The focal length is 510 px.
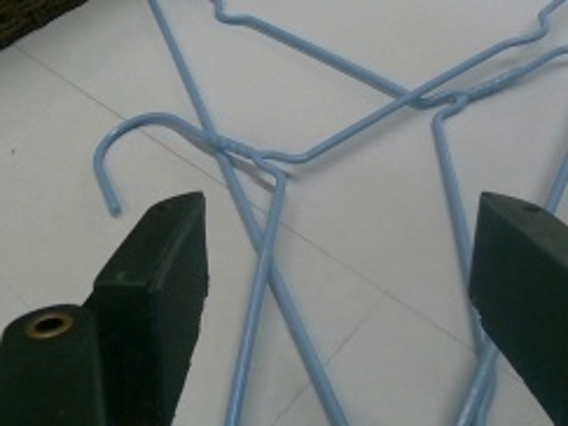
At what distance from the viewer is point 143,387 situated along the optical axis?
7.2 centimetres

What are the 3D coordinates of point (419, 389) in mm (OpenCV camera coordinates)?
(44, 57, 165)

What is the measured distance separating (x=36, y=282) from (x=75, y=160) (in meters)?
0.069

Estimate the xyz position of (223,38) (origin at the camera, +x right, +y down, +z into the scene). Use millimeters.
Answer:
(-36, -105, 304)

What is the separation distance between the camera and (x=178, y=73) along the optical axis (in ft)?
0.942

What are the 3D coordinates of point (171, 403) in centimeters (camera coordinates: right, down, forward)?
(-1.7, 2.8, 7.6)

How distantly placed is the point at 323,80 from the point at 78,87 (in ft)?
0.457

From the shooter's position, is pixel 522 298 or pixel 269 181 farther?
pixel 269 181

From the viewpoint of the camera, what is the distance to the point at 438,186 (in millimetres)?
217

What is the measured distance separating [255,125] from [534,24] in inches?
6.70

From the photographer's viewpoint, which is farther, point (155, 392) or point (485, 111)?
point (485, 111)

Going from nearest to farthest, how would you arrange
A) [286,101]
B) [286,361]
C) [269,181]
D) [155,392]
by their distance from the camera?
1. [155,392]
2. [286,361]
3. [269,181]
4. [286,101]

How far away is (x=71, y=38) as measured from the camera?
0.322 meters

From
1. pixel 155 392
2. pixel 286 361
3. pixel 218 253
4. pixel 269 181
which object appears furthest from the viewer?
pixel 269 181

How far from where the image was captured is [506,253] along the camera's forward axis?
3.46 inches

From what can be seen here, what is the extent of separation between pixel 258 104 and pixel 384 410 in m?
0.163

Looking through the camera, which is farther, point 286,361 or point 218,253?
point 218,253

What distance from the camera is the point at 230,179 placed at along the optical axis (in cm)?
23.1

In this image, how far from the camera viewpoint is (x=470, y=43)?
0.277 metres

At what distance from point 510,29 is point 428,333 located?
195 millimetres

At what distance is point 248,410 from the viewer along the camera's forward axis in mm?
167

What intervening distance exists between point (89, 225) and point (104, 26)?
0.538 feet

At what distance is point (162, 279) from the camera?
7.2 cm
